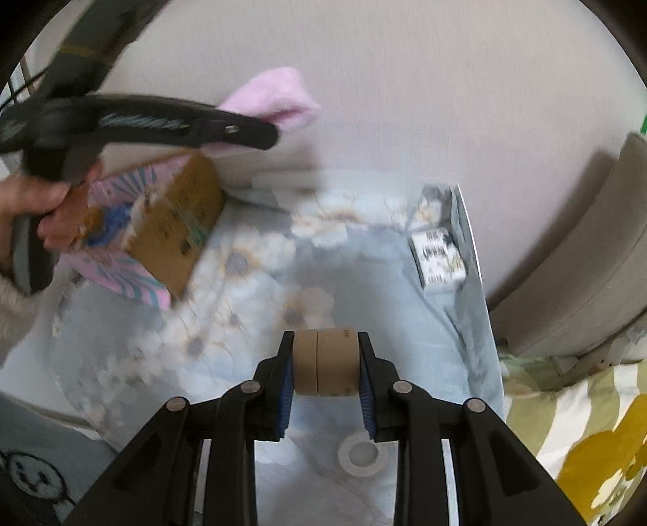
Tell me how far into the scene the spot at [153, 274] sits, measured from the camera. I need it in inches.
about 9.5 inches
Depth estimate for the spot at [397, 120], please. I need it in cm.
about 22.0 centimeters
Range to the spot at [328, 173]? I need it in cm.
about 29.8 centimeters
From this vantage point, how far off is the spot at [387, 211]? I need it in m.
about 0.317 meters
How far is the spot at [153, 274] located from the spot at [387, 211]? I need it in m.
about 0.305 meters
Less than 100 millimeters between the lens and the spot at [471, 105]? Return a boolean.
false
